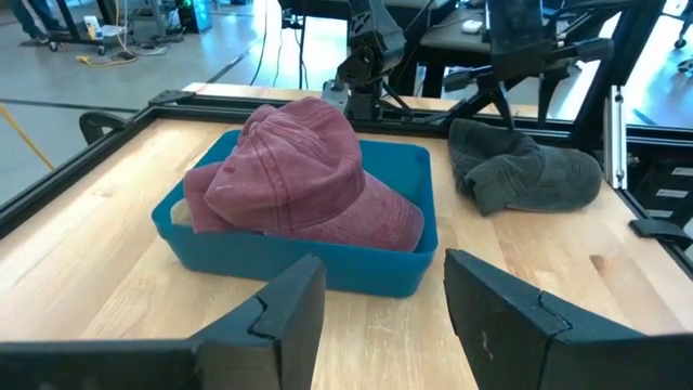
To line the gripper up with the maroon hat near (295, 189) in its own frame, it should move 0.054m to the left and 0.033m down.
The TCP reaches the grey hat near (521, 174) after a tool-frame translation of 0.198m to the right, 0.062m down and 0.314m forward.
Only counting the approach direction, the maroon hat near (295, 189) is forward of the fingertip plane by 0.170m.
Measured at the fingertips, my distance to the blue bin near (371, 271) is 0.197m.
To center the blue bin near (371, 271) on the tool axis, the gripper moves 0.009m to the right and 0.106m down.
